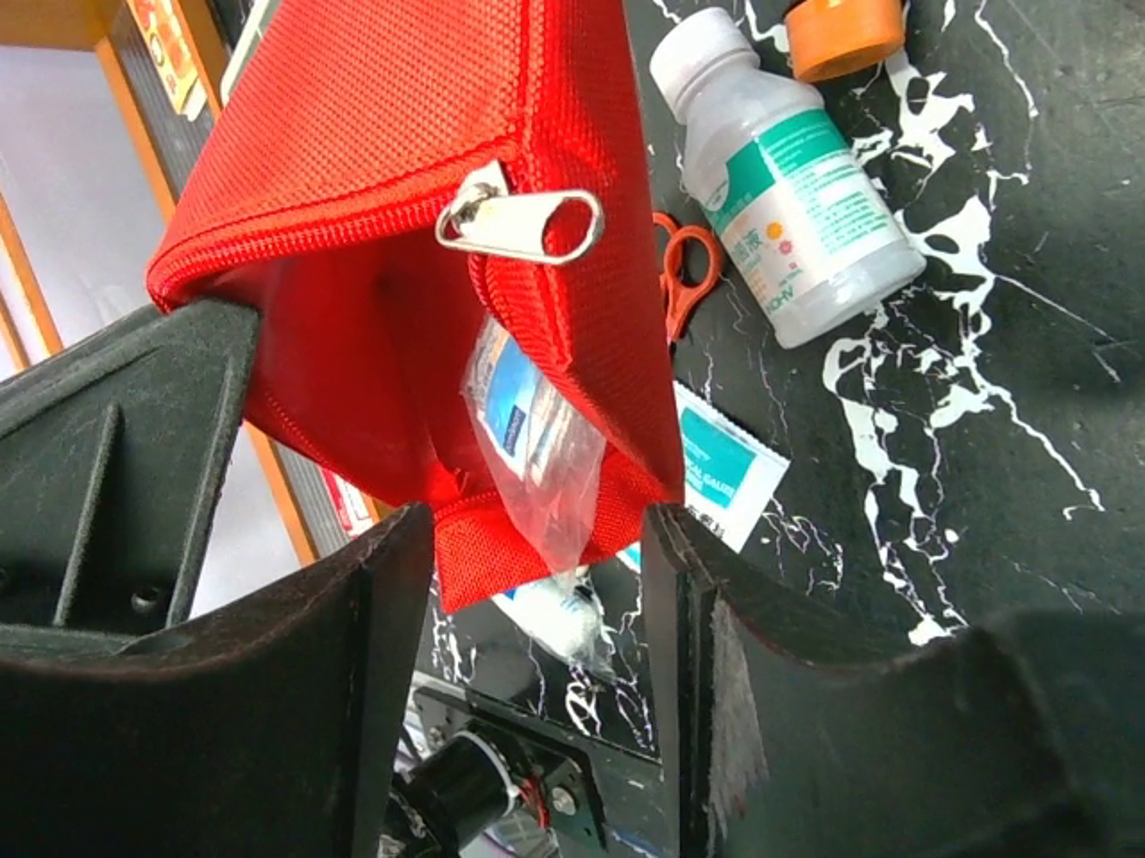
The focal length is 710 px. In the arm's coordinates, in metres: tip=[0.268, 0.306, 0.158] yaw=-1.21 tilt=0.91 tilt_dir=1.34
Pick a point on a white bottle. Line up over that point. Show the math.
White bottle: pixel (816, 245)
Spot straight below the gripper: (842, 370)
Error right in the picture ≈ 0.005 m (measured parallel to the ground, though from here the point appears left of the landing spot)
Error up in the picture ≈ 0.046 m
Picture right, in the arm's axes = (cos(yaw), sin(yaw)) = (cos(-1.21), sin(-1.21)) = (0.353, -0.936)
Picture up, in the arm's axes = (-sin(yaw), cos(yaw)) = (0.936, 0.353)
Move = error right · picture right + error up · picture up = 0.005 · (0.353, -0.936) + 0.046 · (0.936, 0.353) = (0.045, 0.012) m
New position = tip + move = (0.268, 0.306) + (0.045, 0.012) = (0.313, 0.318) m
Distance to move = √(0.045² + 0.012²) = 0.047 m
Lined up before the move (within 0.02 m)? 0.047 ≥ 0.02, so no
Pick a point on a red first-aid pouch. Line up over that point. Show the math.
Red first-aid pouch: pixel (364, 111)
Spot straight below the gripper: (842, 370)
Error right in the picture ≈ -0.012 m
Error up in the picture ≈ 0.077 m
Picture right, in the arm's axes = (cos(yaw), sin(yaw)) = (cos(-1.21), sin(-1.21)) = (0.353, -0.936)
Picture up, in the arm's axes = (-sin(yaw), cos(yaw)) = (0.936, 0.353)
Move = error right · picture right + error up · picture up = -0.012 · (0.353, -0.936) + 0.077 · (0.936, 0.353) = (0.068, 0.038) m
New position = tip + move = (0.268, 0.306) + (0.068, 0.038) = (0.336, 0.344) m
Distance to move = √(0.068² + 0.038²) = 0.078 m
Lined up before the move (within 0.02 m)? 0.078 ≥ 0.02, so no
